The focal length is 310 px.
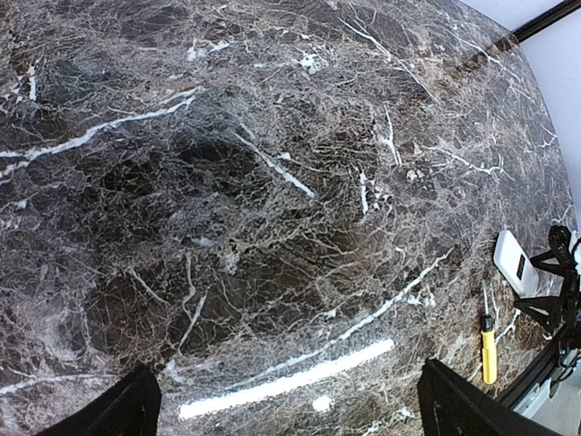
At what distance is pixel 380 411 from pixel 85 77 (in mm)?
411

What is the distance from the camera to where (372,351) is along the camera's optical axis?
26.4 centimetres

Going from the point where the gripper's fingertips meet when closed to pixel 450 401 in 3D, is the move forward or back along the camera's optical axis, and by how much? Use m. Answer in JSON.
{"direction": "back", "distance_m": 0.023}

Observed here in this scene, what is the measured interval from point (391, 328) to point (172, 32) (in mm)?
350

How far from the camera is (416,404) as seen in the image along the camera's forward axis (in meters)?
0.28

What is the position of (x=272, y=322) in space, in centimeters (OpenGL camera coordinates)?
(-0.8, -8.2, -23.7)

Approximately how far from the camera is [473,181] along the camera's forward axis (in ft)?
1.17

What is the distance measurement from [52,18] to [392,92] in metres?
0.38

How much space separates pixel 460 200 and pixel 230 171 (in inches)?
10.91

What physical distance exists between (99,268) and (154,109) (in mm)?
132

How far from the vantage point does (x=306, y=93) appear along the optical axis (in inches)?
11.07

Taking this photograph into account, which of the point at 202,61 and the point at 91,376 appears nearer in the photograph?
the point at 91,376

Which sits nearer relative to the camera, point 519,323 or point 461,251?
point 461,251

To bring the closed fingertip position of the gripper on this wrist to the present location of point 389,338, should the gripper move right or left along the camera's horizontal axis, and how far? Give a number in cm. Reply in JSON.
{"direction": "right", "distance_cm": 10.0}

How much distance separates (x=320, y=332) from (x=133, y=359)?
0.15 m

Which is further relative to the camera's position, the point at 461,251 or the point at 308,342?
the point at 461,251

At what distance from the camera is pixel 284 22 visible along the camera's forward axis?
288 mm

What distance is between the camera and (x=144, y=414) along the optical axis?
8.0cm

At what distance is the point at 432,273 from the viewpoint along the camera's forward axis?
304mm

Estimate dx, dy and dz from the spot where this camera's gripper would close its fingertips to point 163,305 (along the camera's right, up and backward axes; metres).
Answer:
(-0.089, -0.009, -0.118)

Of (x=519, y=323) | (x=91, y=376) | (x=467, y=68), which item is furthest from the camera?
(x=467, y=68)

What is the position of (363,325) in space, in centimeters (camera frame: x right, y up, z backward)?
(7.3, -9.6, -26.5)

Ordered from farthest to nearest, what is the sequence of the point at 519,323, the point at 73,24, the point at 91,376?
the point at 519,323 > the point at 73,24 > the point at 91,376

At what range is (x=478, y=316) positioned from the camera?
0.33 meters

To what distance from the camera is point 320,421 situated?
236 mm

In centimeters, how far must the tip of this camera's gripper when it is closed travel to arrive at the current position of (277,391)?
16.1

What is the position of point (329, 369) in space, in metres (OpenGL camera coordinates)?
(0.041, -0.130, -0.247)
